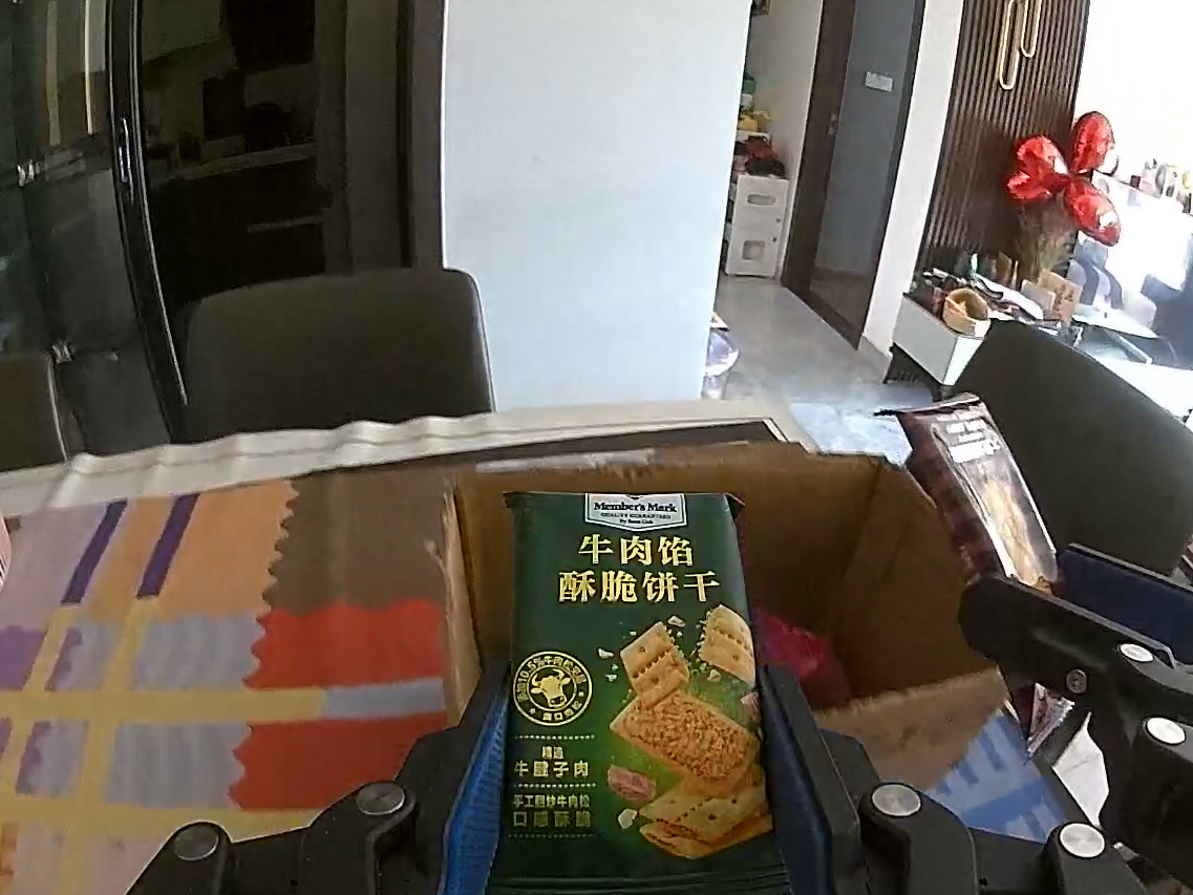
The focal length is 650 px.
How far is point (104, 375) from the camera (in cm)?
125.3
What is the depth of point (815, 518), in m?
0.345
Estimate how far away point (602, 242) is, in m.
1.271
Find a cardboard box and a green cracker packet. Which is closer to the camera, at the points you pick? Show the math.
Cardboard box: pixel (851, 553), depth ≈ 37.0 cm
Green cracker packet: pixel (635, 785), depth ≈ 9.7 cm
Depths: 9.7 < 37.0
Closer: green cracker packet
